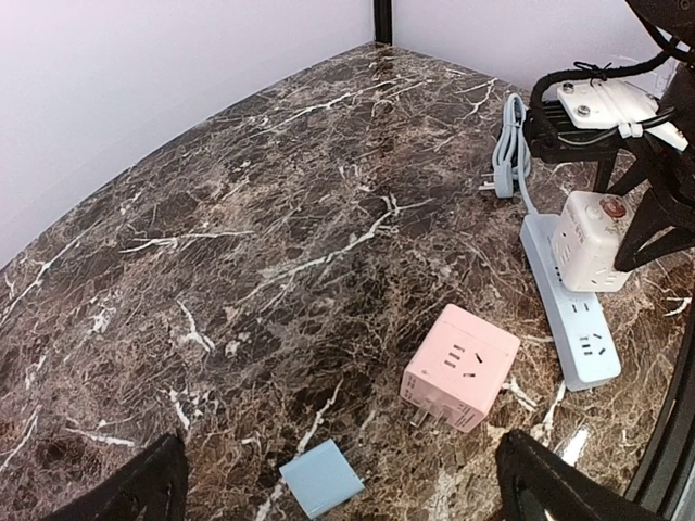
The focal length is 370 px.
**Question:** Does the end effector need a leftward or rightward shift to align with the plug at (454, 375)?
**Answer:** right

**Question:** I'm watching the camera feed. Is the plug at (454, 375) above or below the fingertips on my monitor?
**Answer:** above

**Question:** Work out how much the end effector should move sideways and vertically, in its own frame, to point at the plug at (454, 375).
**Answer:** 6.8 centimeters right, 6.4 centimeters down

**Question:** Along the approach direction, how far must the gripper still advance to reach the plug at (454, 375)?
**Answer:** approx. 10.6 centimeters

